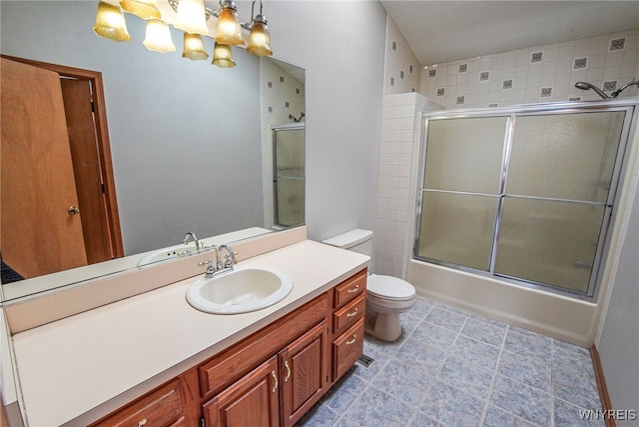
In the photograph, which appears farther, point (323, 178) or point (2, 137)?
point (323, 178)

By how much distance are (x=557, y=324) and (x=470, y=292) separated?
594 mm

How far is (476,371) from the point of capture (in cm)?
178

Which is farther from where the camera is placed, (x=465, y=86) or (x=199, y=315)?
(x=465, y=86)

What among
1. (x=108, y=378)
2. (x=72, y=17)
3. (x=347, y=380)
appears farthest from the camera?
(x=347, y=380)

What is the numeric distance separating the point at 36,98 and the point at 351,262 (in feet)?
4.59

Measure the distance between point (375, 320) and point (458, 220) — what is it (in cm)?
124

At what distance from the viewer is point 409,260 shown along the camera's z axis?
2768 millimetres

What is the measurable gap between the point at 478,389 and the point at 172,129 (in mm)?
2134

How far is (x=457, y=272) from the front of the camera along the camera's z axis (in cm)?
251

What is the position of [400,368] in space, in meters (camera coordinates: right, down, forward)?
(0.52, 0.99, 1.81)

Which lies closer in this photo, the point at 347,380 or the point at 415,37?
the point at 347,380

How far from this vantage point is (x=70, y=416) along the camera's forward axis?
0.62 metres

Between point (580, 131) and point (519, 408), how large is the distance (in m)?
1.87

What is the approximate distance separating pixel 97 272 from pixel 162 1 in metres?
1.09

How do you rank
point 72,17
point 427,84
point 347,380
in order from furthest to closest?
point 427,84 → point 347,380 → point 72,17

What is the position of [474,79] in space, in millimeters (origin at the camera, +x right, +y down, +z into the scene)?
(1596, -1375, 2902)

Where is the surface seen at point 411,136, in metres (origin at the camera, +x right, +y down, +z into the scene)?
(0.82, -0.68, 2.49)

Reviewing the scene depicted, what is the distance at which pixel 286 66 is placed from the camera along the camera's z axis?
165 centimetres

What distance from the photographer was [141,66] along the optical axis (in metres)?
1.10

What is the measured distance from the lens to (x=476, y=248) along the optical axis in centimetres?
256

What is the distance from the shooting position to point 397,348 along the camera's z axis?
199 cm

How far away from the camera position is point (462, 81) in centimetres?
297
